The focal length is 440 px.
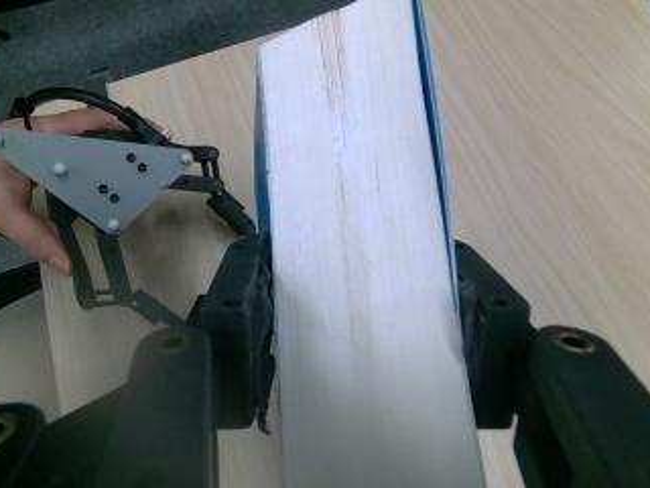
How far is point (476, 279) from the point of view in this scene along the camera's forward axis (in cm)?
8.5

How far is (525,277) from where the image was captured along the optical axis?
0.33 m

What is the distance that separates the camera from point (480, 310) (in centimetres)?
7.7

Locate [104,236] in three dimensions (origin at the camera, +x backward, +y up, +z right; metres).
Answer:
(-0.269, 0.004, -0.137)

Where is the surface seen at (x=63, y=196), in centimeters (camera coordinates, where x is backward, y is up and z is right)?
(-20.3, 2.3, -12.4)

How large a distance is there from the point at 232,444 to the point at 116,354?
4.16 inches

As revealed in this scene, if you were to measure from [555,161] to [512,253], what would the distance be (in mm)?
91

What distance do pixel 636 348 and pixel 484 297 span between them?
30.4cm

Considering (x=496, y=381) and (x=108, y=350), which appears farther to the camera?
(x=108, y=350)

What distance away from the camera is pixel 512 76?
0.40 m

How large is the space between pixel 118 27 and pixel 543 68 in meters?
1.28

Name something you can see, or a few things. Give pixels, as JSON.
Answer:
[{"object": "page block", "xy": [358, 285]}]

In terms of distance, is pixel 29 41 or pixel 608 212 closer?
pixel 608 212

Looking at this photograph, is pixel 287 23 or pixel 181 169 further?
pixel 287 23

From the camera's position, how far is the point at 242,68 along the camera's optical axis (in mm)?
404

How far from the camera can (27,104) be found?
0.26 m

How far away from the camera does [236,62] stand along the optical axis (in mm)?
406

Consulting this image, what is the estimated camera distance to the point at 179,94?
0.39m
